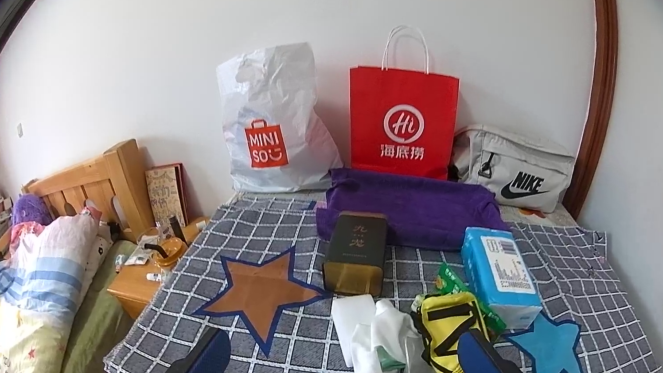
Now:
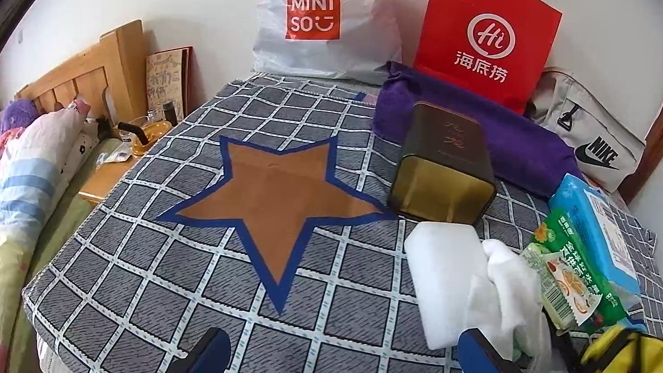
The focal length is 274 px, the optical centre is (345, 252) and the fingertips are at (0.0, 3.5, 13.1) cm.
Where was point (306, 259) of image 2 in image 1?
[279, 328]
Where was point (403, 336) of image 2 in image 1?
[333, 362]
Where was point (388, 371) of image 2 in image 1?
out of view
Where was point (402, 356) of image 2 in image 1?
[333, 372]
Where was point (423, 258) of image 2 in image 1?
[338, 319]
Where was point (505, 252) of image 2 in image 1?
[384, 307]
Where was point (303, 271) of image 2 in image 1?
[277, 334]
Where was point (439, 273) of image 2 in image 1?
[346, 326]
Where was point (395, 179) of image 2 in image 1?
[325, 275]
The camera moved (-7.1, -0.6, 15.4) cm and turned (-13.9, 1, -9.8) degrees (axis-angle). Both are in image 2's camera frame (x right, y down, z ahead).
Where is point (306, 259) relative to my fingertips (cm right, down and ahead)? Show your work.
In image 1: (279, 328)
Lens distortion: too large to triangulate
Depth by eye ≈ 18.8 cm
Right of the camera = (x - centre x) · depth / focal length = (306 - 345) · 18.8 / 274 = -2.7 cm
Down from the camera = (y - centre y) · depth / focal length = (259 - 252) · 18.8 / 274 = 0.5 cm
Offset = (right, down, depth) - fingertips = (-2.7, 0.5, 18.8) - (0.0, 3.5, 13.1) = (-2.7, -3.0, 5.7) cm
If I closed now, would that point be between the fingertips? no
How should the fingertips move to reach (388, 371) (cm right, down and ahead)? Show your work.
In image 1: out of view, so can't triangulate
Depth by eye ≈ 15.3 cm
Right of the camera ≈ 2.6 cm
Down from the camera ≈ 7.2 cm
Offset = (right, down, depth) - fingertips = (2.6, 7.2, 15.3) - (0.0, 3.5, 13.1) = (2.6, 3.7, 2.2) cm
If I closed now, would that point be between the fingertips? no
